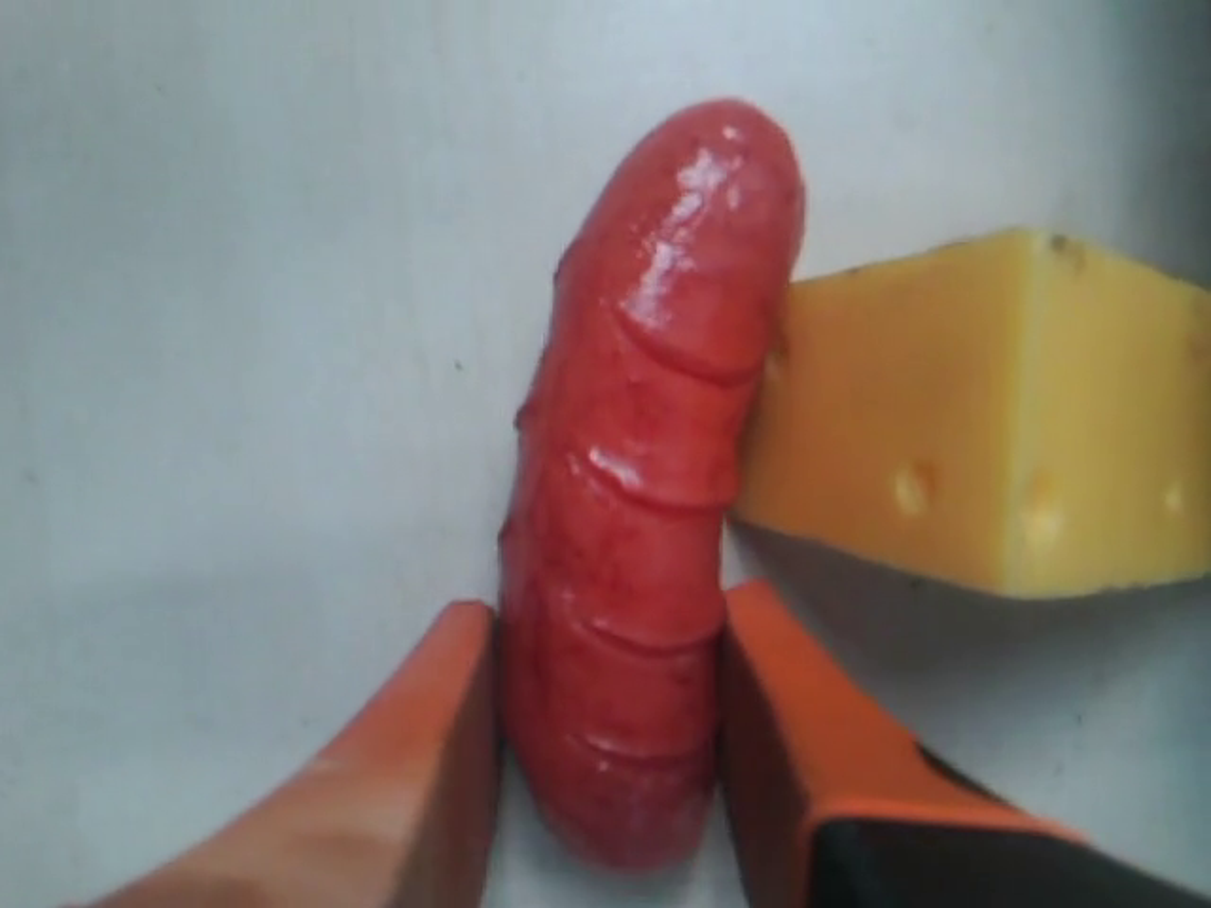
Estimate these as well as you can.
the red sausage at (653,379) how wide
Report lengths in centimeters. 2.6 cm
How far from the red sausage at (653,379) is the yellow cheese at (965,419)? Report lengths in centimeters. 3.2 cm
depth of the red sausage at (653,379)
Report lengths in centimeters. 10.3 cm
